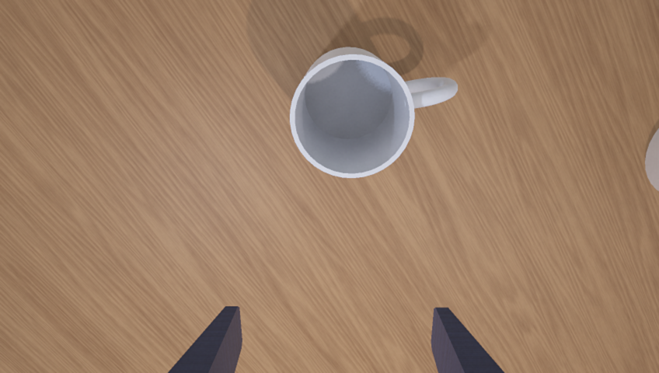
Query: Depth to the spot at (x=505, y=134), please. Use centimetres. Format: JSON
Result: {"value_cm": 35.1}
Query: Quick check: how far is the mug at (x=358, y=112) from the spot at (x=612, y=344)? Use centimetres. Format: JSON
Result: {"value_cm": 36.5}
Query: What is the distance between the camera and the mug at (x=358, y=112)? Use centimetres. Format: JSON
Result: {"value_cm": 34.2}
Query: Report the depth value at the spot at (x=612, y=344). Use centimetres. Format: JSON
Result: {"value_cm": 43.0}
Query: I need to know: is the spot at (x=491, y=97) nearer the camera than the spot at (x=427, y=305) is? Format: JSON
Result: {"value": true}
